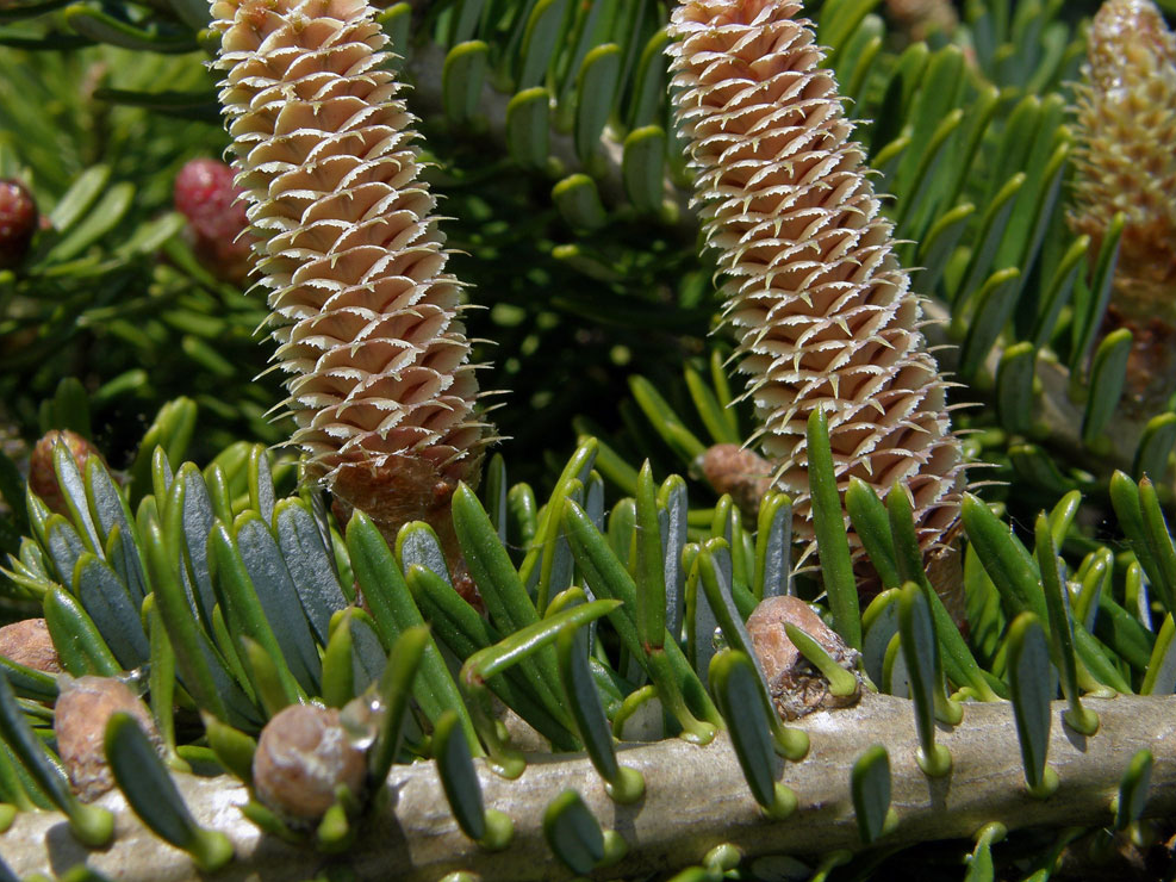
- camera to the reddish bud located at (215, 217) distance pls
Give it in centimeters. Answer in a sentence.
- The depth of the reddish bud located at (215, 217) is 16.2 cm.
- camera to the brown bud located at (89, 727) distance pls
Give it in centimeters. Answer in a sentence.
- The depth of the brown bud located at (89, 727) is 9.3 cm.
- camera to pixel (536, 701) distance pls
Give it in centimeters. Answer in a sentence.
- The depth of pixel (536, 701) is 9.7 cm.
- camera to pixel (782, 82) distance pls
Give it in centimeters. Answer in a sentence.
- The depth of pixel (782, 82) is 10.6 cm.
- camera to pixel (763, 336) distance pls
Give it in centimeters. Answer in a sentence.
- The depth of pixel (763, 336) is 10.9 cm.
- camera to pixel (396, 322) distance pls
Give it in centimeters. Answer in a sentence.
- The depth of pixel (396, 322) is 10.3 cm.
